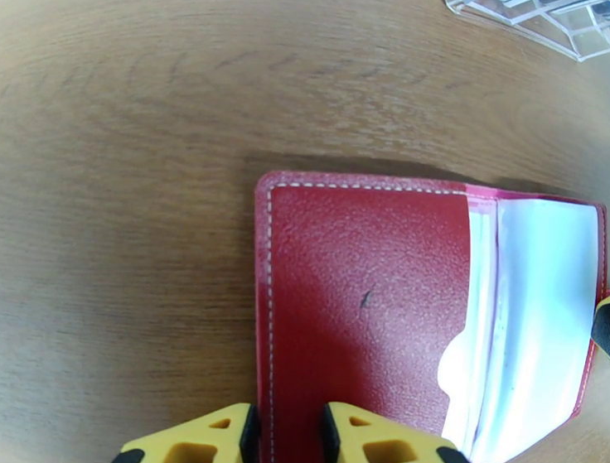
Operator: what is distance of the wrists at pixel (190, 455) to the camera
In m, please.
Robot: About 0.067 m
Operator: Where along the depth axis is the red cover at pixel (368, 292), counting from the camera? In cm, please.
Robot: About 8.9 cm
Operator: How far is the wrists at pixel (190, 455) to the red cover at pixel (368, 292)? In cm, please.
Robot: About 6.2 cm
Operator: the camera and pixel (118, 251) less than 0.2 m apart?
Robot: Yes
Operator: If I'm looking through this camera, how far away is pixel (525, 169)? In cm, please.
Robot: About 10.6 cm
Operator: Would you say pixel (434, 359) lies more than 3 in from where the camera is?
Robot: Yes
